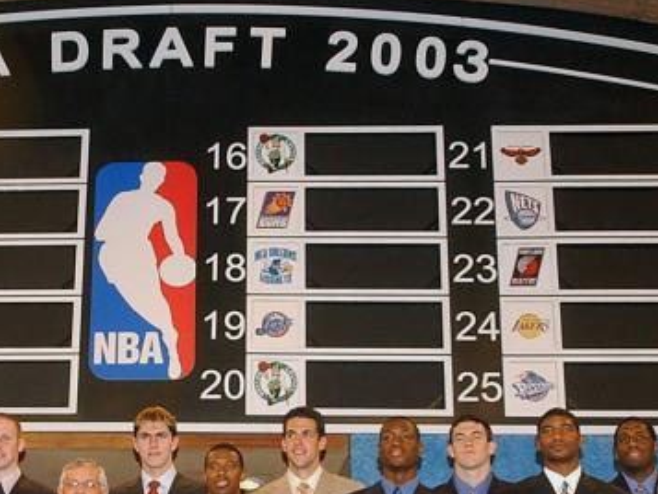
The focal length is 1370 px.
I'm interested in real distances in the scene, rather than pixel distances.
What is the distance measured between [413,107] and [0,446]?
3199 mm

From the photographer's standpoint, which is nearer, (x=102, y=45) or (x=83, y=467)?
(x=83, y=467)

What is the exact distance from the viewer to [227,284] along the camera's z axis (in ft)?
23.3

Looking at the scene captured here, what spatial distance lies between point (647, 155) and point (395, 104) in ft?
4.42

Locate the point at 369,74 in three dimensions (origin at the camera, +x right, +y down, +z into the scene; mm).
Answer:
(211, -931, 7663)

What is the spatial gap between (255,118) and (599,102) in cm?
184

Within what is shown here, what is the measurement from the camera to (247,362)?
22.8 feet

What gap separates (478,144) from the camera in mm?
7478

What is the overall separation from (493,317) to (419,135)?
109 centimetres

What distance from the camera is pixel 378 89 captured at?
7620mm

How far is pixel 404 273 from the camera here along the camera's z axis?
716 cm

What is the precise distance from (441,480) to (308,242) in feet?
4.62

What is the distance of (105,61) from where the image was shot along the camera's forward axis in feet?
25.2

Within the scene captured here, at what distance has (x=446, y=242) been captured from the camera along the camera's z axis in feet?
23.7

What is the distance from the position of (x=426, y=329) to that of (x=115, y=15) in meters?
2.53

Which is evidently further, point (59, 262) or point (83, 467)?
point (59, 262)

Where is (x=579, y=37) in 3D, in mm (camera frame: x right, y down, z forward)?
(1352, -1126, 7798)

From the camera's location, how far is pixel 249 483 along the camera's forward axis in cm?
666

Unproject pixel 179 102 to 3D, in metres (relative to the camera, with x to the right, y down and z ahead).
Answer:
(-0.82, -0.79, 7.57)

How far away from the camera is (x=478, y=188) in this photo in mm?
7371
